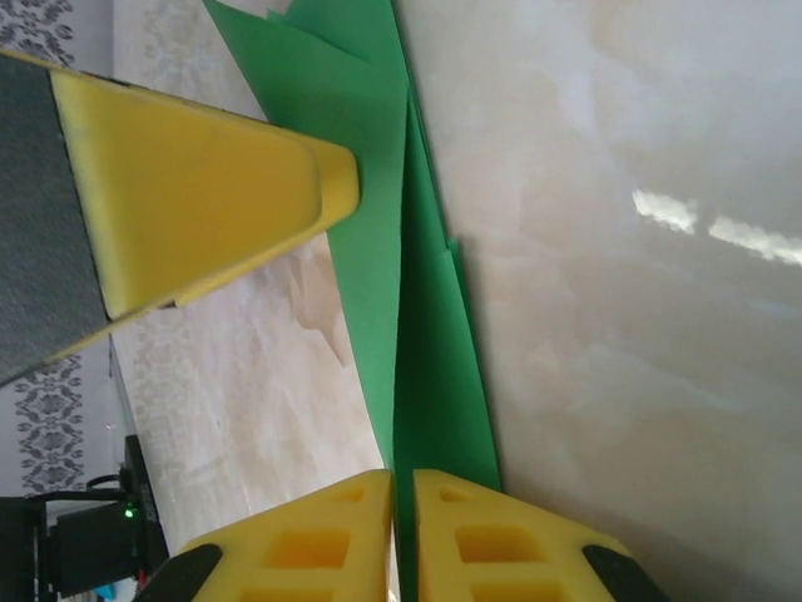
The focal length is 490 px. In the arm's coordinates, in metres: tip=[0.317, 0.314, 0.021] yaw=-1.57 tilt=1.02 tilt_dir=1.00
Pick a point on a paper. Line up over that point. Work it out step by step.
Paper: pixel (426, 364)
Going straight down, the gripper lands at: (450, 480)
Offset right in the picture ≈ -0.002 m
Offset up in the picture ≈ 0.024 m
Picture right, in the arm's axes = (cos(yaw), sin(yaw)) = (cos(-1.57), sin(-1.57)) = (0.001, -1.000)
Picture up, in the arm's axes = (-sin(yaw), cos(yaw)) = (1.000, 0.001)
Move = offset right × picture right + offset up × picture up = -0.002 × (0.001, -1.000) + 0.024 × (1.000, 0.001) = (0.024, 0.002) m
Target = tip + move = (0.317, 0.314) + (0.024, 0.002) = (0.341, 0.316) m
Length of the move = √(0.024² + 0.002²) = 0.024 m
Lined up before moving (within 0.02 m)? 0.024 ≥ 0.02, so no
